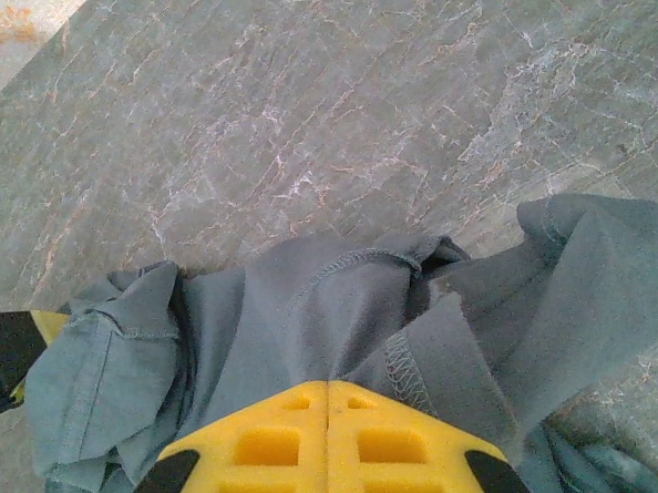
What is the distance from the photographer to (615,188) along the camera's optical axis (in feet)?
0.768

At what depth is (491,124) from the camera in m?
0.269

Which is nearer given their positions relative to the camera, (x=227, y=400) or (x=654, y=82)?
(x=654, y=82)

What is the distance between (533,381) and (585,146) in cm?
16.7

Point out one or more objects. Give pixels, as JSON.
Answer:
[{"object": "t-shirt", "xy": [337, 310]}]

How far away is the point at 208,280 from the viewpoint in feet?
1.105

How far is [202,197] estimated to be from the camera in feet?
1.215

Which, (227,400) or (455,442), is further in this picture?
(227,400)

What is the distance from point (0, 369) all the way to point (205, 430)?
0.308m

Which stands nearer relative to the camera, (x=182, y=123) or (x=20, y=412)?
(x=182, y=123)

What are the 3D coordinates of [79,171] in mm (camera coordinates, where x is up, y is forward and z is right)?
(80, 455, -265)

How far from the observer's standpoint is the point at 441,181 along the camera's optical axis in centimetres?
27.8

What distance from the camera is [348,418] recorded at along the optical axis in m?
0.074

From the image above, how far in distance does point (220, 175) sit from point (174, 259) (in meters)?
0.083

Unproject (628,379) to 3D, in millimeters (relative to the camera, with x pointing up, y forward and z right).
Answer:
(-68, 220, 153)

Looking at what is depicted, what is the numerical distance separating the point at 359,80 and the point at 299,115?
0.054 meters

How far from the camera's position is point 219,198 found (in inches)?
14.21

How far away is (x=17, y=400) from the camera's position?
31.6 centimetres
